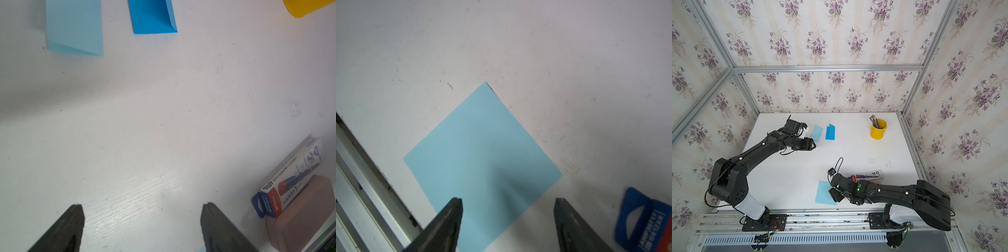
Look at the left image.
estimated depth of the folded light blue paper at 73,9 (centimetres):
14.8
point-to-point distance the pink case at 301,217–the folded light blue paper at 73,9 (centimetres):
45.5
viewer distance to the spot at 273,68 (centimetres):
35.0
the spot at 162,171 vs the spot at 81,85 farther:
spot at 162,171
front-most of the spot at 115,141, the pink case at 301,217:
spot at 115,141
the spot at 162,171 → the spot at 265,239 length (centimetres):
25.0
